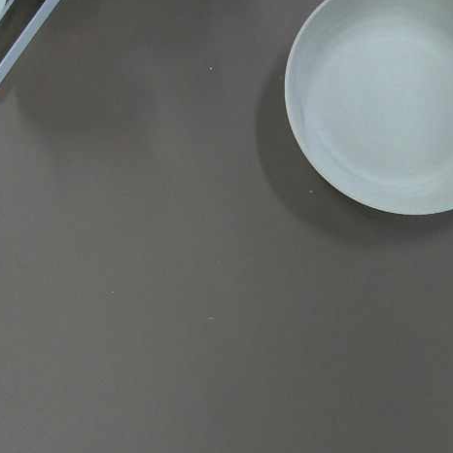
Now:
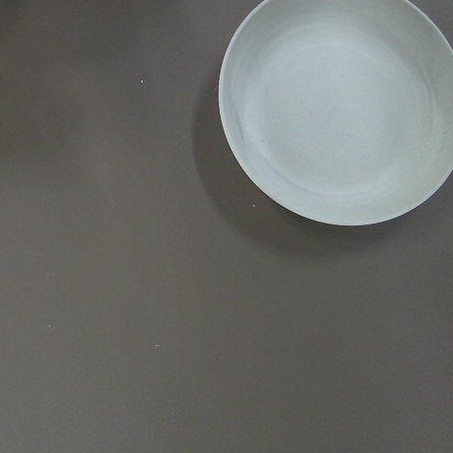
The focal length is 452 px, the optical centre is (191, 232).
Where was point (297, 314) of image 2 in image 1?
[349, 298]
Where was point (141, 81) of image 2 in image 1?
[210, 68]
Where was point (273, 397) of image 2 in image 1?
[321, 375]
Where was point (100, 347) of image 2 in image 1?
[159, 315]
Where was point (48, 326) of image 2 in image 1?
[112, 292]
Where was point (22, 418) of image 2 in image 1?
[85, 375]
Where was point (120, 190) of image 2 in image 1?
[184, 169]
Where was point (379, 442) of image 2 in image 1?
[423, 428]
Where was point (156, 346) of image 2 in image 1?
[212, 318]
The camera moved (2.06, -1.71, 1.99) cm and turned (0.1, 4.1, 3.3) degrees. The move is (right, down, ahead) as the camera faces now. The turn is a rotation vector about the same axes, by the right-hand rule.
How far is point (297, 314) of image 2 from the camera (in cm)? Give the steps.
Same point in image 1: (349, 298)
Lens distortion: small
Corrected for the turn = (349, 298) rotated by (-0.1, -4.1, -3.3) degrees = (317, 289)
Disparity in y = 289 − 314 = -25 px
Pixels from centre = 289 − 232 = 57 px
Depth = (focal length × move down − pixels from centre × move ahead) ÷ disparity = (452 × (-1.71) − 57 × 1.99) ÷ (-25) = (-772.92 − 113.43) ÷ (-25) = -886.35 ÷ (-25) = 35.5 cm
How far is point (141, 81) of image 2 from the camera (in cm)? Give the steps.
Same point in image 1: (210, 68)
Lens distortion: small
Corrected for the turn = (210, 68) rotated by (-0.1, -4.1, -3.3) degrees = (168, 69)
Disparity in x = 168 − 141 = 27 px
Pixels from centre = 168 − 191 = -23 px
Depth = (focal length × move right − pixels from centre × move ahead) ÷ disparity = (452 × 2.06 − (-23) × 1.99) ÷ 27 = (931.12 − (-45.77)) ÷ 27 = 976.89 ÷ 27 = 36.2 cm
